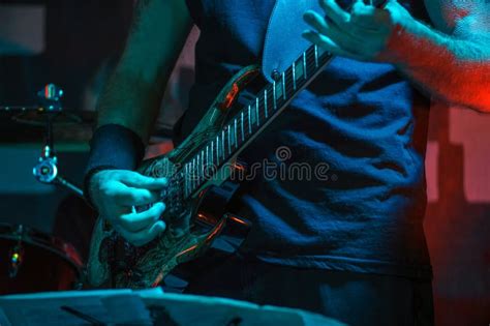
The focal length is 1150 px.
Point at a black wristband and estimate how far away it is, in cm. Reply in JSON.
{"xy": [112, 152], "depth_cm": 187.6}
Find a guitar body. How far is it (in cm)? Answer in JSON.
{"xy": [178, 211], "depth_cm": 179.5}
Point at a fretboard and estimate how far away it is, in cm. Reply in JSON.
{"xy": [252, 119], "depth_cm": 168.5}
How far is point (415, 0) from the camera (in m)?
1.643
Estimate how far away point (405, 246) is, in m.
1.601
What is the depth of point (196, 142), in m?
1.810
